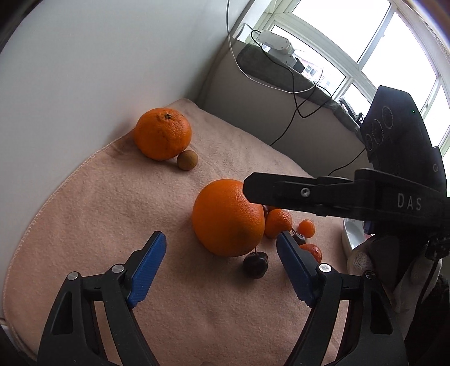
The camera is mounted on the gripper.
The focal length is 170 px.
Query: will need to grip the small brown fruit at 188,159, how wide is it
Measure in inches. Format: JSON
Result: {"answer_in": 1.0}
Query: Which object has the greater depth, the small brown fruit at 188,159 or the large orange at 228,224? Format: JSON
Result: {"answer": "small brown fruit"}
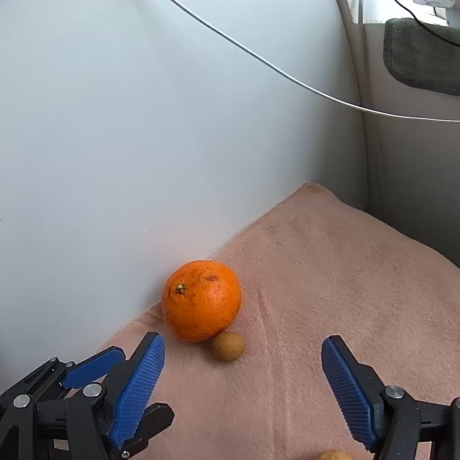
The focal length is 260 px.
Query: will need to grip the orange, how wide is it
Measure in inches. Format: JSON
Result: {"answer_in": 2.8}
